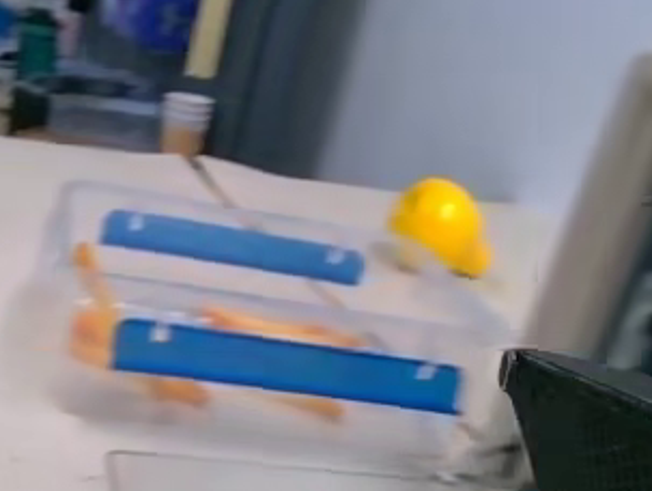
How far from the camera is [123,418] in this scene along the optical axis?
0.339 metres

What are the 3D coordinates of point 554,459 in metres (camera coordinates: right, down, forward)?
(0.024, 0.023, 0.095)

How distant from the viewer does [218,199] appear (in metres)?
0.703

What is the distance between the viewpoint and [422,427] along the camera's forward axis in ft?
1.329

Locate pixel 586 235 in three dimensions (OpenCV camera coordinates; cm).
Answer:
(8.6, -0.3, 30.4)

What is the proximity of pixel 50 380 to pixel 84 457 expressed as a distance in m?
0.058

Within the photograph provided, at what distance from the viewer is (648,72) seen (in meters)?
0.276

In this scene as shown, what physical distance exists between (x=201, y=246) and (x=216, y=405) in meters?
0.103

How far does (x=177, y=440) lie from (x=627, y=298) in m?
0.174

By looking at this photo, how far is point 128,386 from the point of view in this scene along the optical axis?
14.34 inches

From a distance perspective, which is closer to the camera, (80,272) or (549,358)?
(549,358)

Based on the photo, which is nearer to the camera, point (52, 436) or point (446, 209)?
point (52, 436)

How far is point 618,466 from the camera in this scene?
0.082 m

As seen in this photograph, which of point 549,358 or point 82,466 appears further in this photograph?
point 82,466

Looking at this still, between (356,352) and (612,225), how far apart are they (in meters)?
0.107

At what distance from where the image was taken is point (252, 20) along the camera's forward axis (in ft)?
3.867

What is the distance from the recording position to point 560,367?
95 millimetres

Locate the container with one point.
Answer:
(259, 328)
